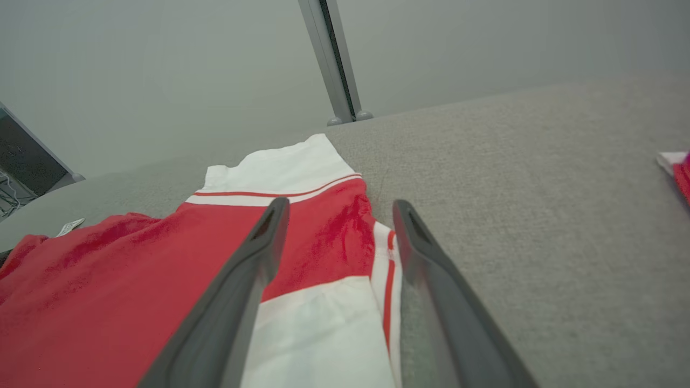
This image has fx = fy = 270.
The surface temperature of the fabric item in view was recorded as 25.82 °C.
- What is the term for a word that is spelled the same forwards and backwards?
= Such a word is called a palindrome.
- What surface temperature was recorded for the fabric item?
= 25.82 °C
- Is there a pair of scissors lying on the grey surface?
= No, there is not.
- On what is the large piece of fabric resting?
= The fabric is resting on a grey, speckled surface.
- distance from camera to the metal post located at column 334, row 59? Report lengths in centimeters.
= 54.1
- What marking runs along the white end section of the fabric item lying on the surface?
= It has narrow stripes in red and white.
